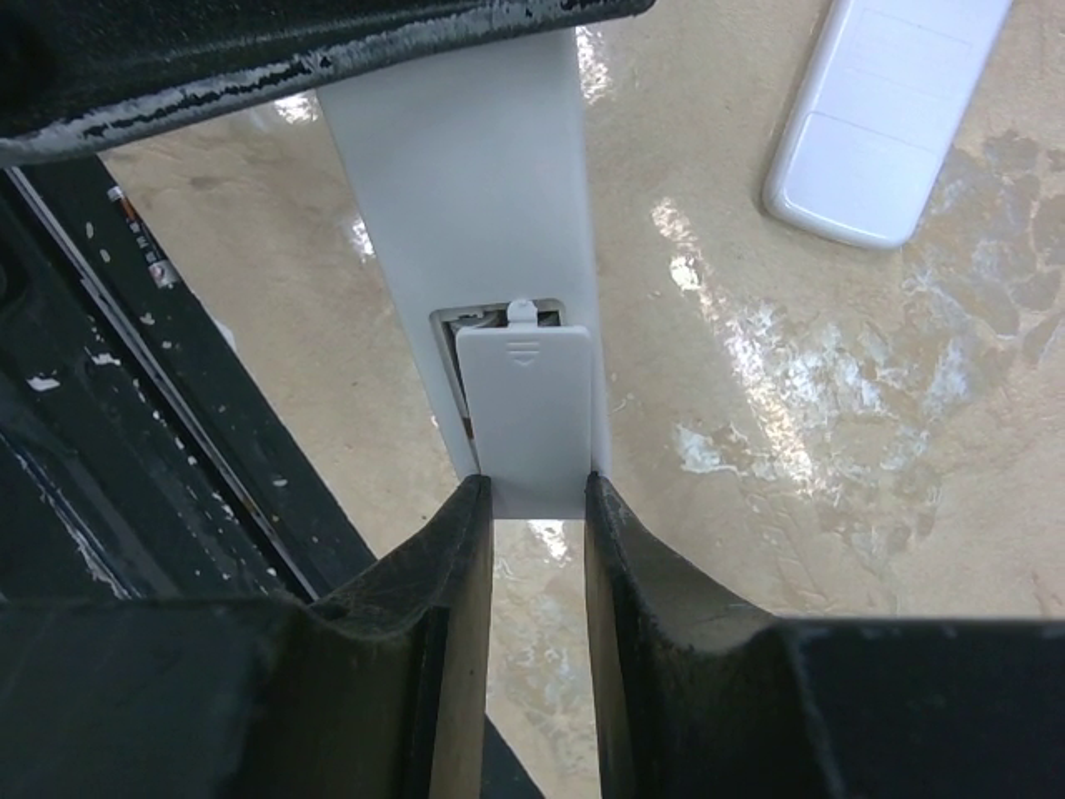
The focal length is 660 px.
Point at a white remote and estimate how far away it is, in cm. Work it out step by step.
Location: (896, 65)
Endpoints: (806, 75), (954, 132)
Apparent size = √((954 - 806)² + (132 - 75)²) = 159 px
Real size ≈ 5.3 cm
Depth = focal length × real size / apparent size = 660 × 5.3 / 159 = 22.0 cm
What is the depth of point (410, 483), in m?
0.273
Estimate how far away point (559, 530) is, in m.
0.275
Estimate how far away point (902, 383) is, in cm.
25.5
